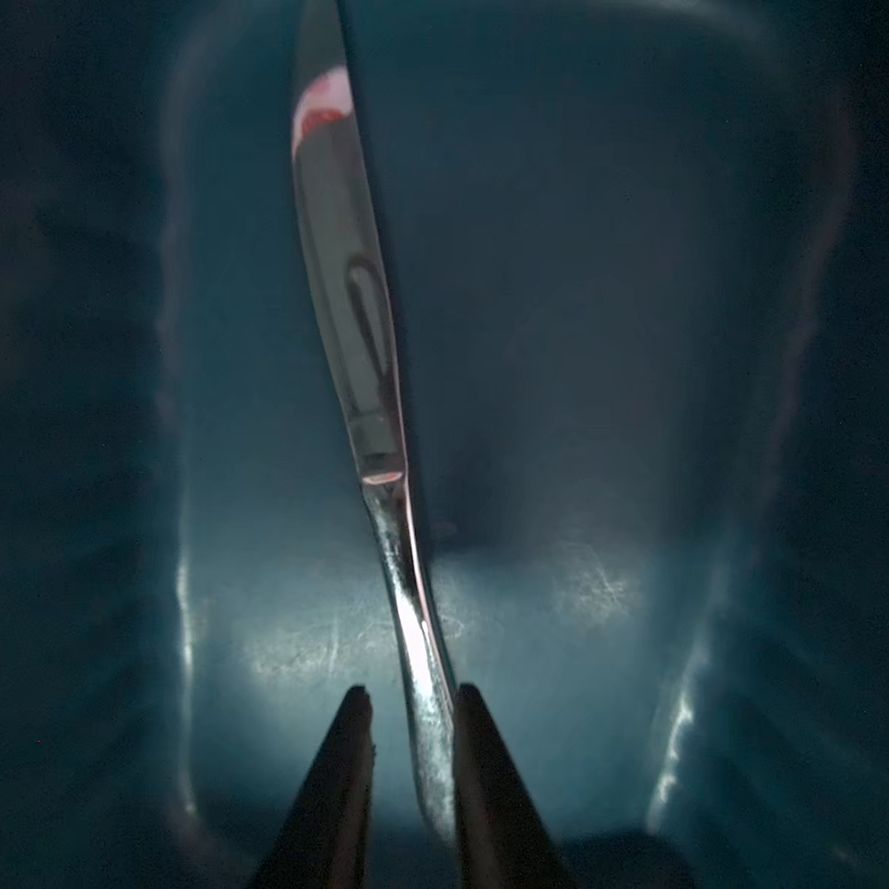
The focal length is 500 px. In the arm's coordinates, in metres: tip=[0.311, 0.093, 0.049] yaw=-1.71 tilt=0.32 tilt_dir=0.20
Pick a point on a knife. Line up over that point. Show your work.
Knife: pixel (348, 308)
Where the gripper would land: (420, 631)
Error right in the image ≈ -0.015 m
Error up in the image ≈ 0.073 m
Image right, in the arm's axes = (cos(yaw), sin(yaw)) = (cos(-1.71), sin(-1.71)) = (-0.139, -0.990)
Image up, in the arm's axes = (-sin(yaw), cos(yaw)) = (0.990, -0.139)
Move = error right × image right + error up × image up = -0.015 × (-0.139, -0.990) + 0.073 × (0.990, -0.139) = (0.074, 0.005) m
Goal = tip + move = (0.311, 0.093) + (0.074, 0.005) = (0.385, 0.098) m
Distance to move = √(0.074² + 0.005²) = 0.074 m
Lined up before moving (within 0.02 m)? 0.074 ≥ 0.02, so no
